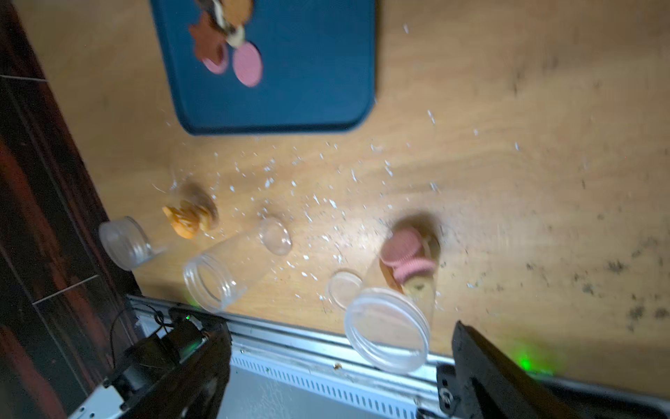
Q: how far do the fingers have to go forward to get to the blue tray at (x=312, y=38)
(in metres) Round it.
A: 0.23
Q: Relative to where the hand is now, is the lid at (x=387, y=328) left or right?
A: right
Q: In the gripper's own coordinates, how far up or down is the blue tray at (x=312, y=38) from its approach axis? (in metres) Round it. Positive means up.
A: 0.13
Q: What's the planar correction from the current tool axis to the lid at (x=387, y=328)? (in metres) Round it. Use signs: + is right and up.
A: [0.03, -0.06]
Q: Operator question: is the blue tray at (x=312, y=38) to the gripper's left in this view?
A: yes
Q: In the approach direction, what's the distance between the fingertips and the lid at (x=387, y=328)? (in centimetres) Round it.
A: 5
